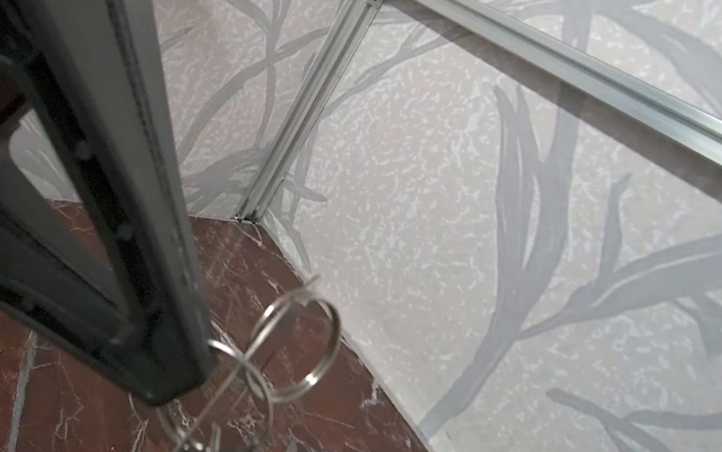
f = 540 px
point [692, 253] behind point [157, 115] (depth)	48.7 cm
point [157, 115] ↔ point [719, 5] distance	61.3 cm
point [719, 5] camera range	57.3 cm
point [619, 385] camera distance	60.2 cm
point [555, 375] z-depth	63.2 cm
estimated 3D distance, point [555, 375] to point [619, 385]	5.3 cm
depth reading for point [331, 164]	81.8 cm
